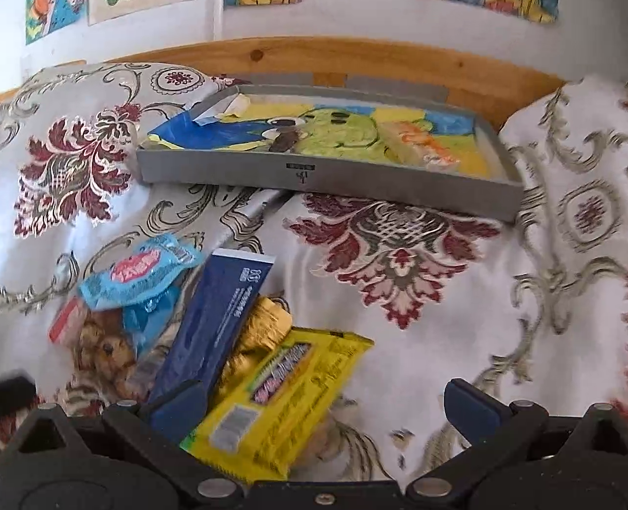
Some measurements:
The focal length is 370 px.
Input: For the wooden rail at (371, 60) and the yellow bar at (287, 397), how much farther from the camera is the first? Roughly is fine. Reply in plain English.
Output: About 281 millimetres further away.
Input: Which has the larger distance to the camera, the long dark-blue bar at (218, 323) or the shallow grey tray at (331, 175)? Reply in plain English.
Output: The shallow grey tray is farther.
Input: How far away does the red strip at (65, 317) sit from the point where this was shot? Roughly is fine. Reply in plain English.
Output: Close to 231 millimetres.
Input: Would the point at (579, 310) be farther from the viewpoint than the point at (456, 205)?
Output: no
Input: what depth is the point at (106, 141) at
Roughly is fine. Reply in plain English.
Output: Roughly 342 millimetres from the viewpoint.
Input: Distance, the shallow grey tray at (331, 175) to the light-blue packet at (144, 271)? Roughly is fine. Reply in plain English.
Output: It's about 159 millimetres.
